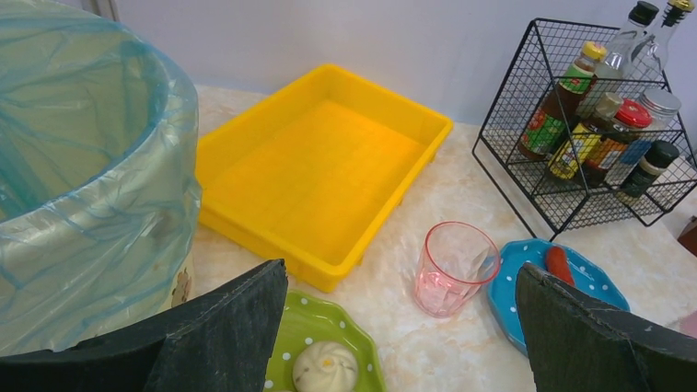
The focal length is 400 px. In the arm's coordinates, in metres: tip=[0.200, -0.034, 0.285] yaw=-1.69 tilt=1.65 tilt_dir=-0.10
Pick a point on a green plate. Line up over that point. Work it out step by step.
Green plate: at (316, 321)
Going straight down, the gripper lands: below the image
Gap right in the image ~ -0.026 m
Gap up in the image ~ 0.125 m
Image right, in the arm's axes = (cos(yaw), sin(yaw)) = (cos(-1.69), sin(-1.69)) = (-0.119, -0.993)
Image up, in the arm's axes = (-sin(yaw), cos(yaw)) = (0.993, -0.119)
Move = gap right * image right + gap up * image up = -0.026 * (-0.119, -0.993) + 0.125 * (0.993, -0.119) = (0.127, 0.011) m
Goal = tip + move = (0.200, -0.034) + (0.127, 0.011) = (0.327, -0.023) m
Length of the move = sqrt(0.127**2 + 0.011**2) = 0.127 m
Already lined up (within 0.02 m)? 0.127 >= 0.02, so no
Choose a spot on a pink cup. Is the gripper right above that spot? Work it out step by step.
Pink cup: at (459, 255)
Going straight down, the gripper lands: below the image
Gap right in the image ~ 0.126 m
Gap up in the image ~ 0.207 m
Image right, in the arm's axes = (cos(yaw), sin(yaw)) = (cos(-1.69), sin(-1.69)) = (-0.119, -0.993)
Image up, in the arm's axes = (-sin(yaw), cos(yaw)) = (0.993, -0.119)
Move = gap right * image right + gap up * image up = 0.126 * (-0.119, -0.993) + 0.207 * (0.993, -0.119) = (0.191, -0.150) m
Goal = tip + move = (0.200, -0.034) + (0.191, -0.150) = (0.391, -0.184) m
Length of the move = sqrt(0.191**2 + (-0.150)**2) = 0.243 m
Lined up (within 0.02 m)? 0.243 >= 0.02, so no
